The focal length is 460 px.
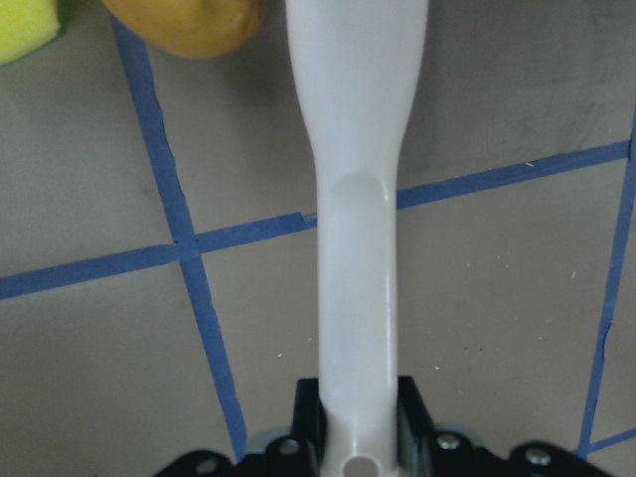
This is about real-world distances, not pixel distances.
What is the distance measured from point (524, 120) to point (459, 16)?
6.2cm

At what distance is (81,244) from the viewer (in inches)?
7.77

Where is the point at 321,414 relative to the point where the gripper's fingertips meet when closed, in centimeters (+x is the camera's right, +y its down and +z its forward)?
(-1.2, -0.5, -2.0)

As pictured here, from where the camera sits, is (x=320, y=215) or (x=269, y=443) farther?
(x=320, y=215)

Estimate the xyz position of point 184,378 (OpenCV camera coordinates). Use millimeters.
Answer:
(-69, 71, 237)

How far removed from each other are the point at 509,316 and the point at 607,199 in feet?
0.285

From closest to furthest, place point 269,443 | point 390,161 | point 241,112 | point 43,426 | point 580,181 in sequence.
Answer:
point 269,443 < point 390,161 < point 241,112 < point 43,426 < point 580,181

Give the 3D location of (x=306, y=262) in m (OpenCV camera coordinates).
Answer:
(-0.006, 0.011, 0.228)

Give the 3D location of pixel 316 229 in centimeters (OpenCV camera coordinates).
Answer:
(-0.1, -0.5, 22.2)

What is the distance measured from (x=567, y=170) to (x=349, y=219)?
6.69 inches

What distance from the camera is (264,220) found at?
21.4cm

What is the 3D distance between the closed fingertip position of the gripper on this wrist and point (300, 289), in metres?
0.083

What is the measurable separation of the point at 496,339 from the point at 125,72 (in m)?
0.246

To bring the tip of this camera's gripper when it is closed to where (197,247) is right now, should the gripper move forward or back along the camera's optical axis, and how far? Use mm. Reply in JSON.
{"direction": "forward", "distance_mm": 50}

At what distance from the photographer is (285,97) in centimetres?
19.4

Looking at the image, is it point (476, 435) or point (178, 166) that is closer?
point (178, 166)

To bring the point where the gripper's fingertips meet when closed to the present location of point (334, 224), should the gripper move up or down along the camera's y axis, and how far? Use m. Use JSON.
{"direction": "up", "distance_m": 0.062}

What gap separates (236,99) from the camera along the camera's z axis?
0.622ft

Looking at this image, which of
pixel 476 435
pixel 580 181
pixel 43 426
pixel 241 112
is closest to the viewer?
pixel 241 112

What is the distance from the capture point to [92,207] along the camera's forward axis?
192 millimetres

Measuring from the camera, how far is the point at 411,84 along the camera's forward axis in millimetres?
139

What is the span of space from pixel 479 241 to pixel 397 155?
0.129m

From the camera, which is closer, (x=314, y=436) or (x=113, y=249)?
(x=314, y=436)

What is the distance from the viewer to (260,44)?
18.4 cm

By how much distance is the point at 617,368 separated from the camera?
32.6 cm

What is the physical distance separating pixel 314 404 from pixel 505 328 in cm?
18.4

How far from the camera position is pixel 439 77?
8.18 inches
